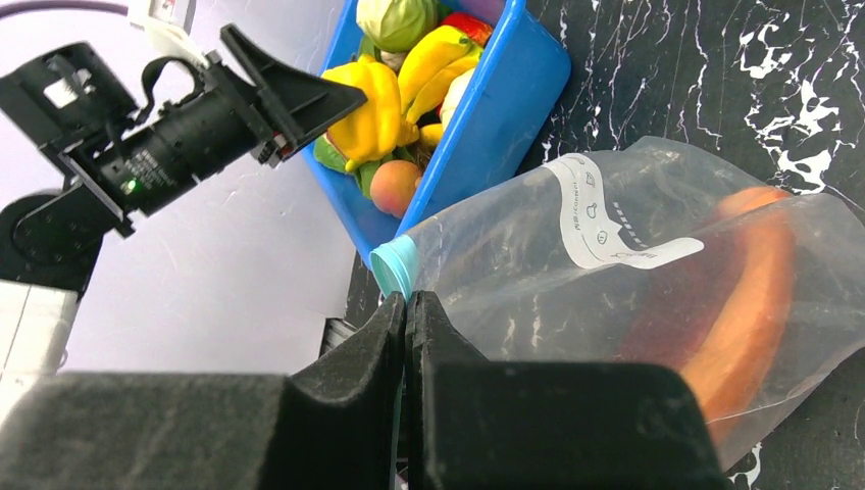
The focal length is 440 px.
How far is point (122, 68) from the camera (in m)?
0.58
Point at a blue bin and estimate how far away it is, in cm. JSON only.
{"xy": [523, 68], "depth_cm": 40.0}
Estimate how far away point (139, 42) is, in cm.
58.8
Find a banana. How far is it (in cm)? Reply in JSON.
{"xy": [446, 45], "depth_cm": 46.3}
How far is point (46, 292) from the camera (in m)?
0.30
